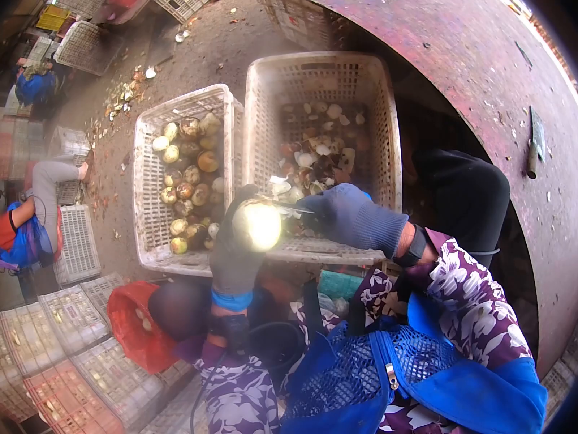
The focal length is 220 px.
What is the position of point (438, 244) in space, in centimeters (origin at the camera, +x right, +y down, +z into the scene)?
(20.0, 3.3, 24.6)

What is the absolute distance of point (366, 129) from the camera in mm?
694

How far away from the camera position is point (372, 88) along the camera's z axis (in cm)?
67.1

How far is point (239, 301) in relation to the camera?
0.308m

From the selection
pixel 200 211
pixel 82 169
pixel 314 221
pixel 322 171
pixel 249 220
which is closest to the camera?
pixel 249 220

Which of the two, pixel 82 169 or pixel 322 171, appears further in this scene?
pixel 82 169

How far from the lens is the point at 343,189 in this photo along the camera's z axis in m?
0.283

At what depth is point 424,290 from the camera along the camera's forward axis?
267mm

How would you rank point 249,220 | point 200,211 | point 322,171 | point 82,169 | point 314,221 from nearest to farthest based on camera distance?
point 249,220 → point 314,221 → point 322,171 → point 200,211 → point 82,169

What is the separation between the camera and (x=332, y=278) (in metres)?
0.469

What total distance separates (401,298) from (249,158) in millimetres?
441

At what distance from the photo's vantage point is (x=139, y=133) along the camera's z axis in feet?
1.877

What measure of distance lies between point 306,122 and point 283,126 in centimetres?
8.1

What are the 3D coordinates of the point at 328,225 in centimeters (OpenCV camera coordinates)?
(5.1, 1.0, 28.5)

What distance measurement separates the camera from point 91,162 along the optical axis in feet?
3.237

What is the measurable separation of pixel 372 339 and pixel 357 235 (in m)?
0.140

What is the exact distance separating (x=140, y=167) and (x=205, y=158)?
0.224 m

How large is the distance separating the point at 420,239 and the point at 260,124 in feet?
1.565

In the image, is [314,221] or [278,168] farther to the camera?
[278,168]

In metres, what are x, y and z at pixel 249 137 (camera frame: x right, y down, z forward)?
(-0.092, -0.191, 0.506)

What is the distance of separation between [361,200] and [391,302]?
20.8 cm

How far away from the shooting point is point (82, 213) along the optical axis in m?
0.989
